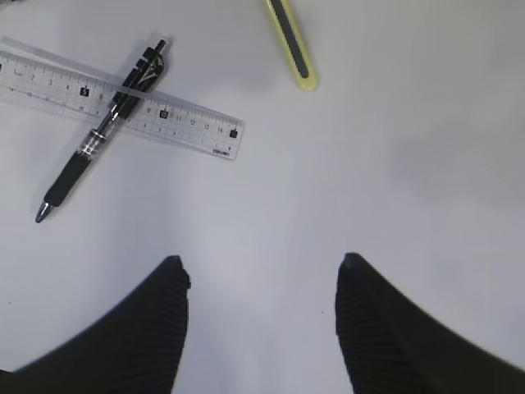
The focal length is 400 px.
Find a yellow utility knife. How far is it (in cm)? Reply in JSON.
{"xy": [287, 28], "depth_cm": 27.8}
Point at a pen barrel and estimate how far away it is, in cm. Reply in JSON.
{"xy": [77, 164], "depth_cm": 26.8}
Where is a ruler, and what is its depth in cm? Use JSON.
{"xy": [34, 84], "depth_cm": 25.1}
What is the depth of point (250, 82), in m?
0.286
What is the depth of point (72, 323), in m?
0.292
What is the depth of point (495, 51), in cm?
30.7
